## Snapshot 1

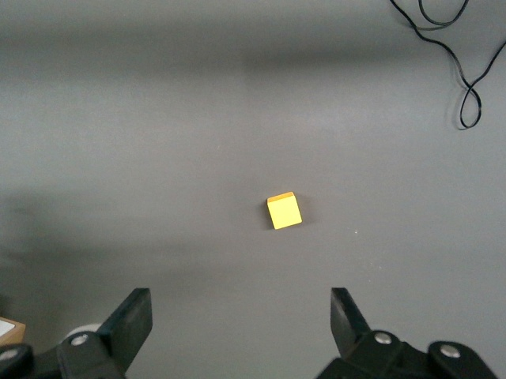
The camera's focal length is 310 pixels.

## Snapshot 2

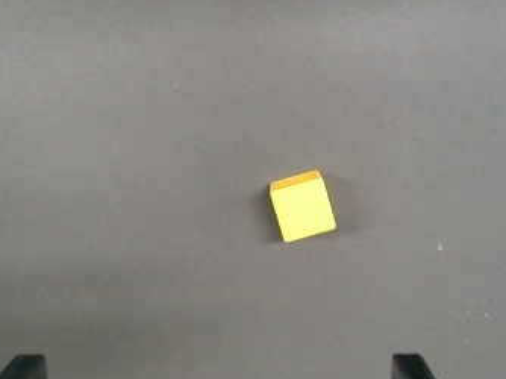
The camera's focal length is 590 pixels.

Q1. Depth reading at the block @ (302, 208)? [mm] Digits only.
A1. 544

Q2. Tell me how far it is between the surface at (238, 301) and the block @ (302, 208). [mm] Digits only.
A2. 133

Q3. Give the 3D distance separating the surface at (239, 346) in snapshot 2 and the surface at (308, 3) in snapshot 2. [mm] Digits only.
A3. 355

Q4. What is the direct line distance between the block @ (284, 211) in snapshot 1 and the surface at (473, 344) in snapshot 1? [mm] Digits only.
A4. 490

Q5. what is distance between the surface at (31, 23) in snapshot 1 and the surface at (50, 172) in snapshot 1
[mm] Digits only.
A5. 274

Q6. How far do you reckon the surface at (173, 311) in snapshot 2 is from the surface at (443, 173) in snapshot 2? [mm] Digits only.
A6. 309

